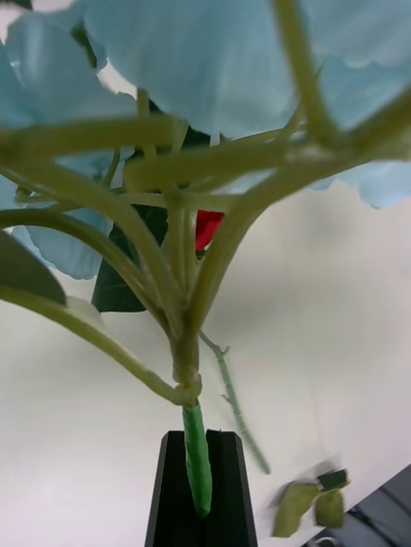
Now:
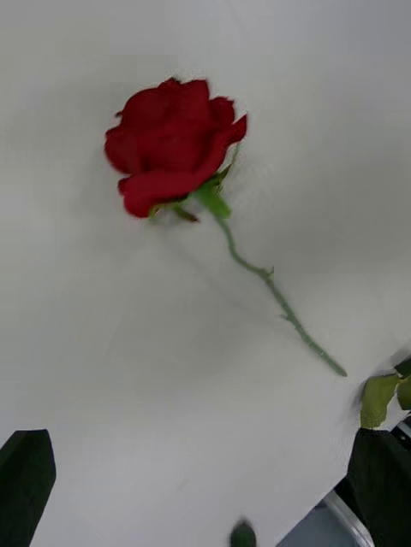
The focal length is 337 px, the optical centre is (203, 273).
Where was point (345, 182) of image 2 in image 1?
[310, 290]
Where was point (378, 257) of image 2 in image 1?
[324, 365]
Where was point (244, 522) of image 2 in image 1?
out of view
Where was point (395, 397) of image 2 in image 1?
[311, 510]
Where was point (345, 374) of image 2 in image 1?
[268, 472]
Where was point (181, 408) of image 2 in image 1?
[99, 464]
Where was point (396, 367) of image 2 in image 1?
[319, 478]
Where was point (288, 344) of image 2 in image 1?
[223, 425]
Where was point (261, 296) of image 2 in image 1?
[210, 371]
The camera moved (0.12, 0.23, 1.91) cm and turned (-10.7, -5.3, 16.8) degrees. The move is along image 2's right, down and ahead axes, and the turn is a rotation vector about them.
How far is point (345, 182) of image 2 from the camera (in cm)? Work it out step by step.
In image 1: (310, 290)
Lens distortion: small
Corrected for the turn = (310, 290) rotated by (10.7, 5.3, -16.8) degrees = (338, 189)
Parallax in x = 338 - 345 = -7 px, too small to triangulate
Depth ≈ 30.5 cm
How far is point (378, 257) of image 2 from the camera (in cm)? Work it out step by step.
In image 1: (324, 365)
Lens distortion: small
Corrected for the turn = (324, 365) rotated by (10.7, 5.3, -16.8) degrees = (370, 259)
Parallax in x = 370 - 378 = -8 px, too small to triangulate
Depth ≈ 33.3 cm
